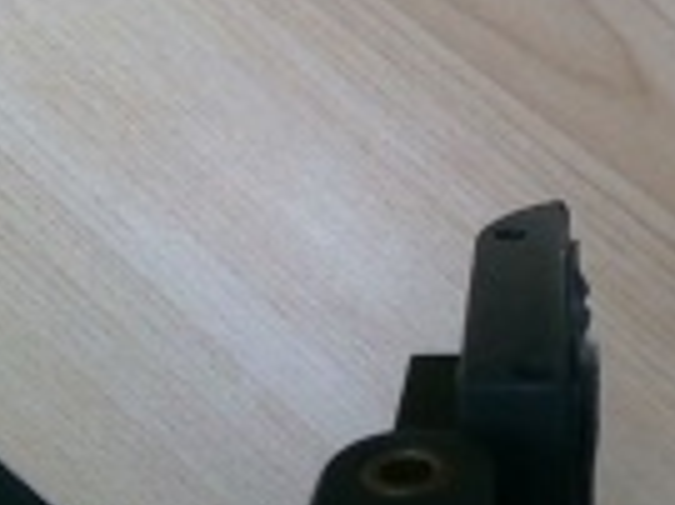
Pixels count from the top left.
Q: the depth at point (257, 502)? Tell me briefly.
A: Approximately 19.2 centimeters.
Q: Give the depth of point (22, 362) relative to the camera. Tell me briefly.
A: Approximately 20.0 centimeters.
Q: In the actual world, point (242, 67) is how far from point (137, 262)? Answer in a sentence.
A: They're about 3.7 centimeters apart.
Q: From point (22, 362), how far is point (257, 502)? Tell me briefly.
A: 4.7 centimeters
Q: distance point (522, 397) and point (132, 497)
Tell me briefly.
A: Roughly 13.4 centimeters.
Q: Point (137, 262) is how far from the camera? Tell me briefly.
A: Roughly 19.3 centimeters from the viewpoint.
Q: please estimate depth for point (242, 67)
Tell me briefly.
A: Depth: 18.4 centimeters.
